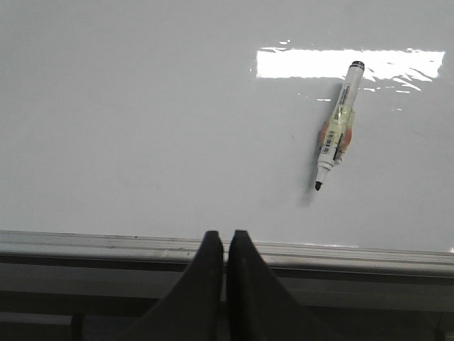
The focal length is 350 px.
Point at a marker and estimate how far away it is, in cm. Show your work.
Pixel: (335, 138)
Edge pixels: (327, 120), (351, 131)
Span in pixels = √((351 − 327)² + (131 − 120)²) = 26 px
Actual span ≈ 2.5 cm
Distance = focal length × actual span / span in pixels = 350 × 2.5 / 26 = 33.7 cm
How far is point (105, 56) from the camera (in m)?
0.36
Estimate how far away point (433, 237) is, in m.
0.33
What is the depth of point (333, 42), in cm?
38.2
